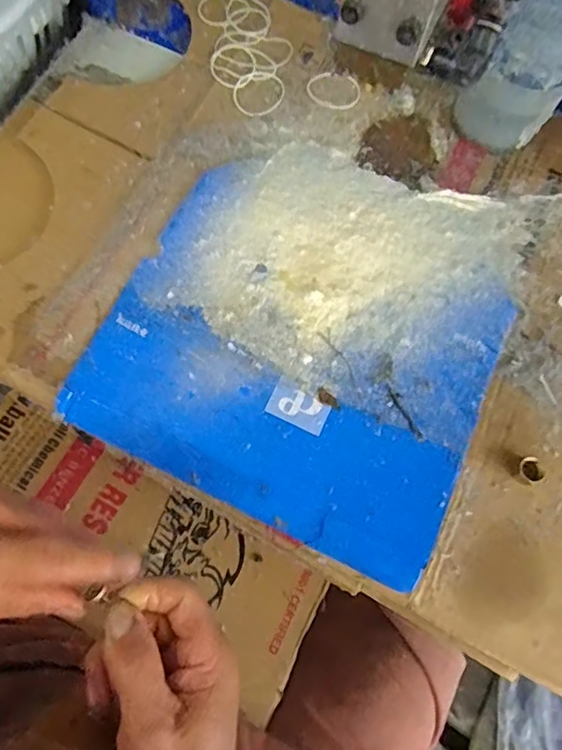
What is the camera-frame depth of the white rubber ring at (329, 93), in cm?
54.5
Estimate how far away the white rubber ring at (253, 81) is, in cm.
53.9
